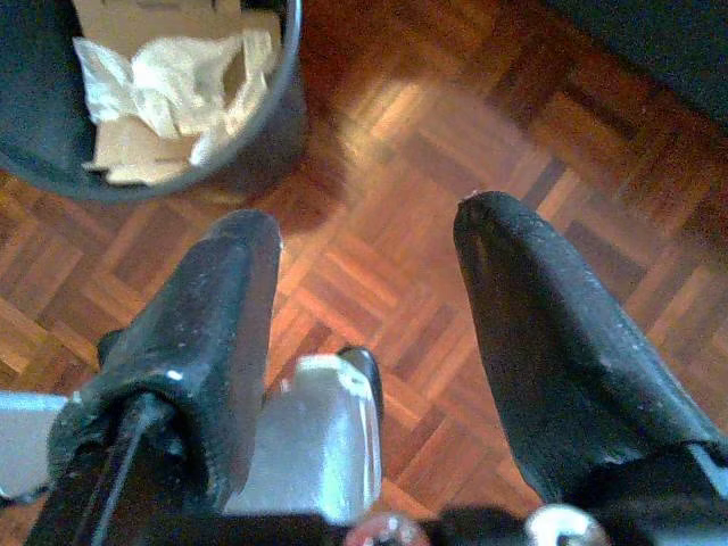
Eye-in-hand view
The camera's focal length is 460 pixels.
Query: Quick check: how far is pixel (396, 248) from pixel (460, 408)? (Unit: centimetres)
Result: 23.6 cm
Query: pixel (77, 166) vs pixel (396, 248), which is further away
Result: Pixel (396, 248)
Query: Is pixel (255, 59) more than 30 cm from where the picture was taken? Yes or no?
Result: Yes
